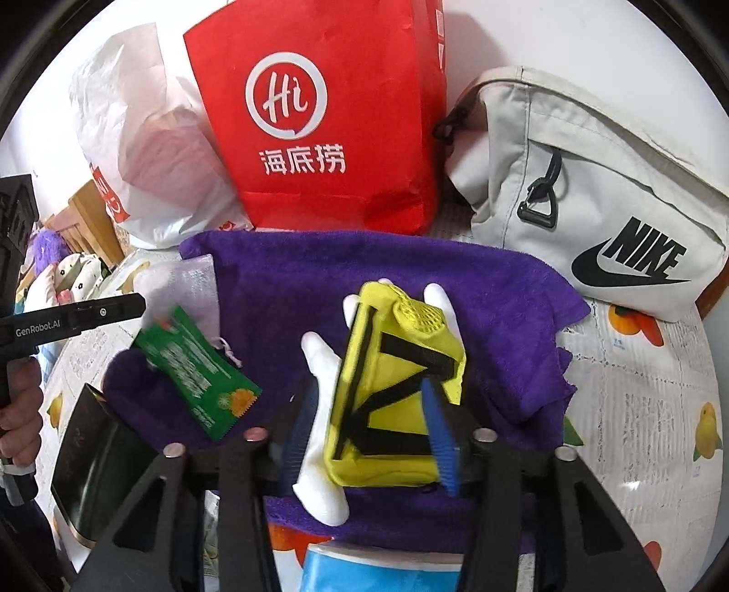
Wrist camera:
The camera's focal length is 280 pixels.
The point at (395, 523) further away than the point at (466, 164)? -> no
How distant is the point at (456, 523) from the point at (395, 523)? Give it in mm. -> 33 millimeters
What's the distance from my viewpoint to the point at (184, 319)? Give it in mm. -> 211 millimeters
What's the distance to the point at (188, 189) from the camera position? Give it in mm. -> 265 millimeters
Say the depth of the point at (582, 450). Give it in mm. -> 137 millimeters
